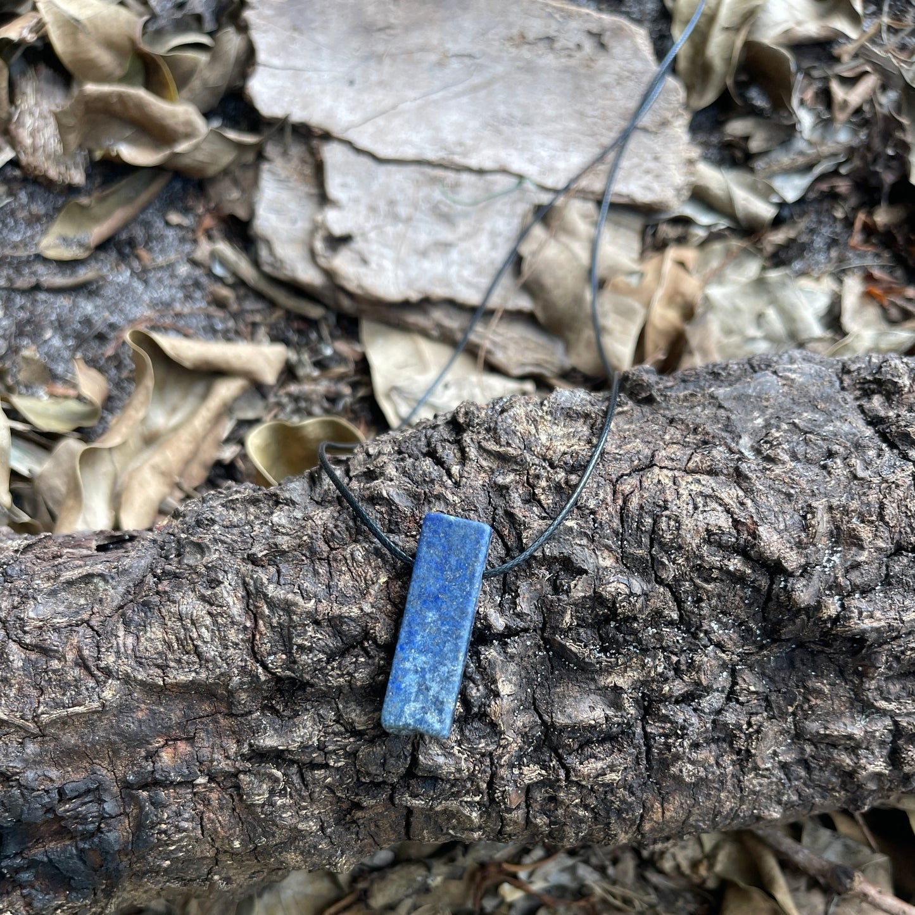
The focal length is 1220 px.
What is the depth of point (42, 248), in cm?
26.0
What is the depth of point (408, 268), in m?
0.272
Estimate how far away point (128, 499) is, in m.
0.238
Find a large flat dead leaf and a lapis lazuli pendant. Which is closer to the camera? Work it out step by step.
Large flat dead leaf: pixel (154, 433), depth ≈ 24.9 cm
Lapis lazuli pendant: pixel (436, 627), depth ≈ 18.2 cm
Comparison: 18.2 < 24.9
Answer: lapis lazuli pendant
